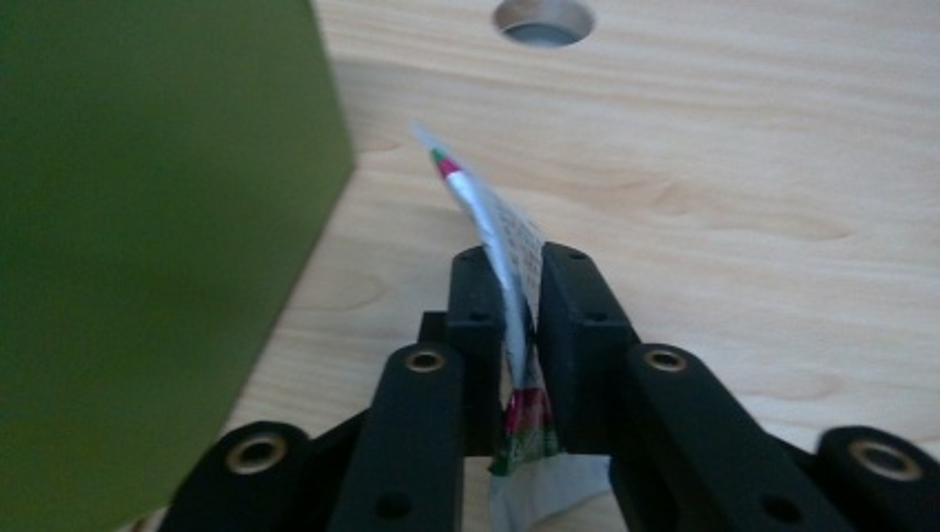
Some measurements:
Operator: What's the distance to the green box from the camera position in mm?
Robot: 94 millimeters
